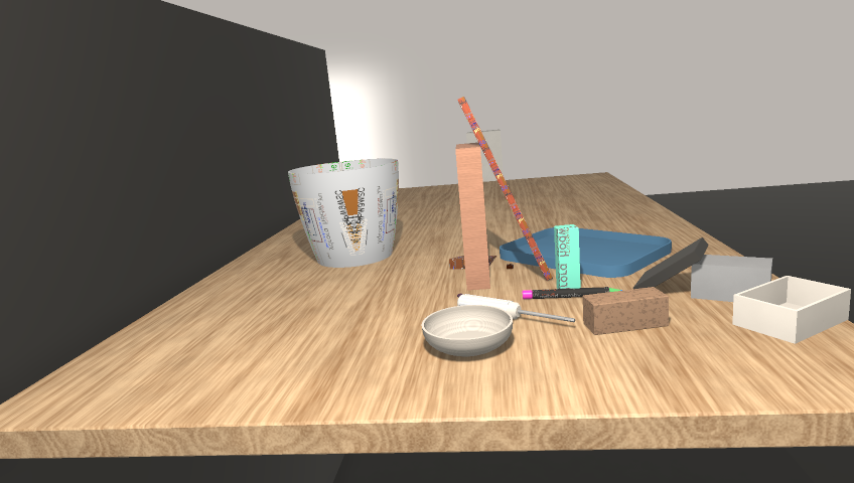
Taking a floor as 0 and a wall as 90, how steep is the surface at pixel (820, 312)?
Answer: 90°
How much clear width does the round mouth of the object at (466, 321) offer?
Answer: 3.3 in
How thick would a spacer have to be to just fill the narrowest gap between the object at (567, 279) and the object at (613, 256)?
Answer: 1.8 in
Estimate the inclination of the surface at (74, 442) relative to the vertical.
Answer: 0°
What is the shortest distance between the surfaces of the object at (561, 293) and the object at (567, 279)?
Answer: 0.4 in
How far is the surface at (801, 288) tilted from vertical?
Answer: 0°
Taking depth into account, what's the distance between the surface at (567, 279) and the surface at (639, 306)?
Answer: 5.2 in
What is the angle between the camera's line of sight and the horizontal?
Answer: 14°
